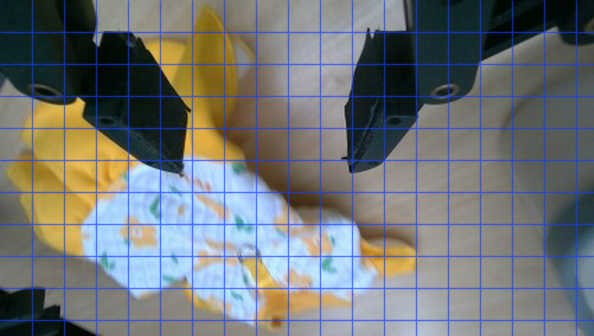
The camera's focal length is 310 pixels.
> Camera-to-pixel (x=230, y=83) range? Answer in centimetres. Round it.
17 cm
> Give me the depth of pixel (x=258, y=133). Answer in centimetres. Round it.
20 cm
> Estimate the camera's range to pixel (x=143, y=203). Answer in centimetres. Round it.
21 cm
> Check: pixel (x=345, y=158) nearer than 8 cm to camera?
No
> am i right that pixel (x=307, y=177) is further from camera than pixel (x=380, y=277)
No
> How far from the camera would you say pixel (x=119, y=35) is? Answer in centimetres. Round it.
7 cm
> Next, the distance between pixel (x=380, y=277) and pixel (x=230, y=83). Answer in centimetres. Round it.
22 cm
